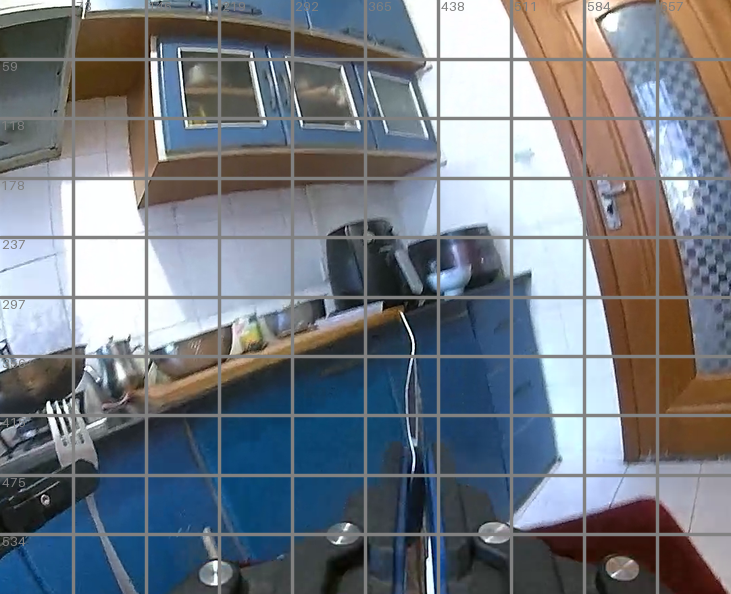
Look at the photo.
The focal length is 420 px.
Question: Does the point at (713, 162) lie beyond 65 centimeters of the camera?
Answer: Yep.

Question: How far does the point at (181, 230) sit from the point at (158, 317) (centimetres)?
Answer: 28.2

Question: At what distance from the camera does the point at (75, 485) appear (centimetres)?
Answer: 15.7

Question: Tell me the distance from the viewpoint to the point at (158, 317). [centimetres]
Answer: 111.8

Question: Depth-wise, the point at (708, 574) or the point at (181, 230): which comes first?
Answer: point at (708, 574)

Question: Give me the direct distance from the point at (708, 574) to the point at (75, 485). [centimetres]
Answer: 47.4

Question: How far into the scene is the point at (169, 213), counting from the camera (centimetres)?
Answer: 119.4

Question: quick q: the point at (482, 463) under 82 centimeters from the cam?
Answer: Nope.

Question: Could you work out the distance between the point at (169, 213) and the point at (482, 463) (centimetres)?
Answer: 124.9

